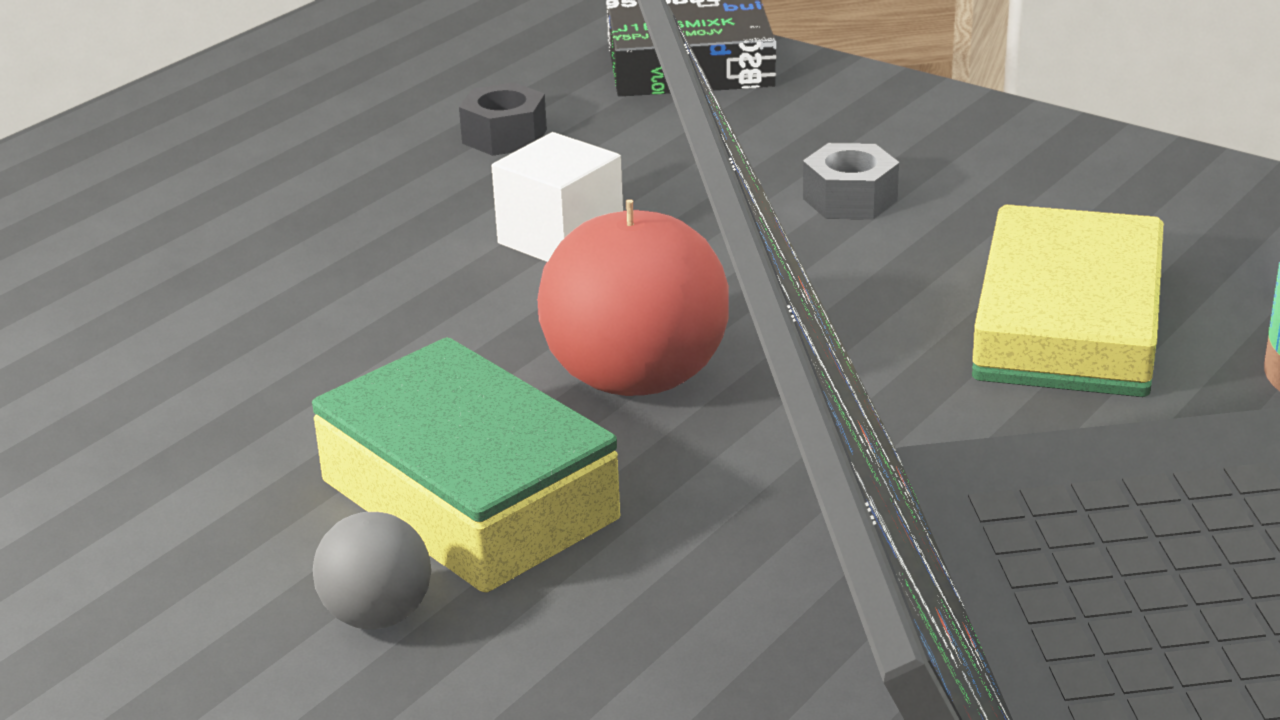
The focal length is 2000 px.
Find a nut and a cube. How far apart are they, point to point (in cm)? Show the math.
Nut: pixel (850, 181), depth ≈ 91.5 cm
Cube: pixel (553, 192), depth ≈ 87.6 cm
Offset in the image plane ≈ 13.5 cm
Depth offset = 91.5 - 87.6 = 3.9 cm
Total distance = √(offset in the image plane² + depth offset²) = √(13.5² + 3.9²) = 14.1 cm
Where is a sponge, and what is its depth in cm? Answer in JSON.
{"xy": [469, 461], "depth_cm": 70.1}
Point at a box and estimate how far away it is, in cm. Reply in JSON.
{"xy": [712, 35], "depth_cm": 104.8}
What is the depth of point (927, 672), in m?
0.355
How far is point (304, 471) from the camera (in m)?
0.764
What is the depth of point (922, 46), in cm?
190.6
